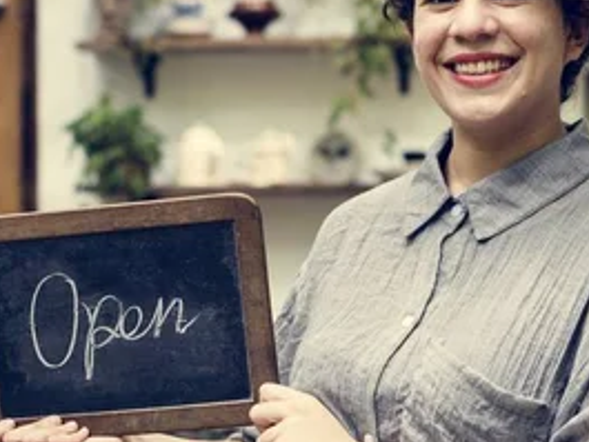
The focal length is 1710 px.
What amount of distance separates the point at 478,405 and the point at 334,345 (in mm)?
181

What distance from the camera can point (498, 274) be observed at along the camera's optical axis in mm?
1500

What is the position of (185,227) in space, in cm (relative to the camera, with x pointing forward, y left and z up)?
(171, 11, -1)

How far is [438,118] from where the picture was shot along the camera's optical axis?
464 cm

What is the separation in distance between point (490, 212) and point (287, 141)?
3.01 meters

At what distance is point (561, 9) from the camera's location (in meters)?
1.53

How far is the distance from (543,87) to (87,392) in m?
0.56

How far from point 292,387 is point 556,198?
1.05 feet

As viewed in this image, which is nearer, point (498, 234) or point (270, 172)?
point (498, 234)

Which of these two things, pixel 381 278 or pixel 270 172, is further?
pixel 270 172

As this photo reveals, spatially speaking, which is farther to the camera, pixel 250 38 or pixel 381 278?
pixel 250 38

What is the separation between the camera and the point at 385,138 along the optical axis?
462 centimetres

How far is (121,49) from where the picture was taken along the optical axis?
183 inches

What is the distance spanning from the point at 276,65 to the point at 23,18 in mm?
711

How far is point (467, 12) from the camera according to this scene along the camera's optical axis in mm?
1495

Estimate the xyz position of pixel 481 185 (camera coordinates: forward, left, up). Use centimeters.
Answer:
(156, -17, 3)

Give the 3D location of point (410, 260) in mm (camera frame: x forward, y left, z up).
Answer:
(1575, -107, -37)

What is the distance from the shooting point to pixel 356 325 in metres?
1.56

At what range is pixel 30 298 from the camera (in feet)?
5.74

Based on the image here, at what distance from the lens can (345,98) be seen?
4.59 meters

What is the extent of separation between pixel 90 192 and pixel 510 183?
10.4ft
